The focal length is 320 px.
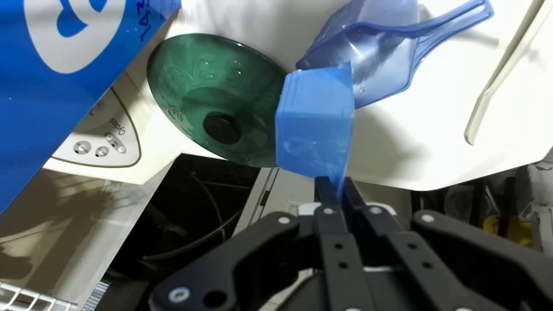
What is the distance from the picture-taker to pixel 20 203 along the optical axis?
2.073 ft

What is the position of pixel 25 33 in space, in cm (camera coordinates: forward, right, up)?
(15.8, -12.6, 6.2)

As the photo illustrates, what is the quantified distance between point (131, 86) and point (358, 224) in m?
0.42

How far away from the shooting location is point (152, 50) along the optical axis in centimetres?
38.5

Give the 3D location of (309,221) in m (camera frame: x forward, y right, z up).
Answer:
(0.127, 0.012, -0.026)

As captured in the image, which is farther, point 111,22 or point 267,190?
point 267,190

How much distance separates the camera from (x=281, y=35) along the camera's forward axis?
317 mm

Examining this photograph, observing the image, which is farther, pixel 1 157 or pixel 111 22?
pixel 111 22

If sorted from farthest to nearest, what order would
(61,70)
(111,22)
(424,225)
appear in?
1. (111,22)
2. (61,70)
3. (424,225)

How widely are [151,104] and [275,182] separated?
1.32m

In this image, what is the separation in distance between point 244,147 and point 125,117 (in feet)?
0.59

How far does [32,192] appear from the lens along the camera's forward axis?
2.128 feet

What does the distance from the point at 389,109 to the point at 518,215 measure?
5.228ft

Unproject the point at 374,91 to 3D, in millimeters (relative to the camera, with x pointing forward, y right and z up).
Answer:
(248, 75, 52)

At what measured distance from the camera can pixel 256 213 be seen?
1690 millimetres

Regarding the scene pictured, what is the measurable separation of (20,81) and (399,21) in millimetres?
223

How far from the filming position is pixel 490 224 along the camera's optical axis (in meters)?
1.62

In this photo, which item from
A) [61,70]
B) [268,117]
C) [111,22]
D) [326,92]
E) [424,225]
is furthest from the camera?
[268,117]

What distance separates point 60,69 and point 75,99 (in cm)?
3.0

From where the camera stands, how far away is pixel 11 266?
25.21 inches

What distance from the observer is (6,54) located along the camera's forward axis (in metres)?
0.15

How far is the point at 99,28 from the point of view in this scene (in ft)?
0.69

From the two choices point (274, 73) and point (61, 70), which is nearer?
point (61, 70)
